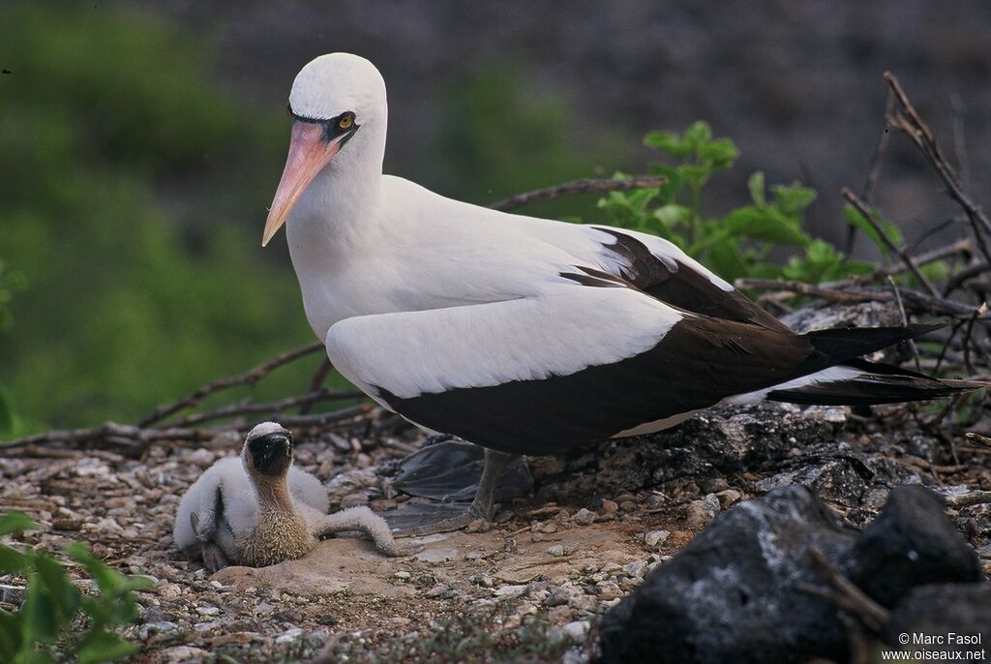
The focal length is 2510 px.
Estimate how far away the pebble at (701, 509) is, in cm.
878.1
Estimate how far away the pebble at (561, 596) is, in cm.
766.0
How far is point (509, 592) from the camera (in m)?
7.918
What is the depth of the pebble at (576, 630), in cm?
710.5
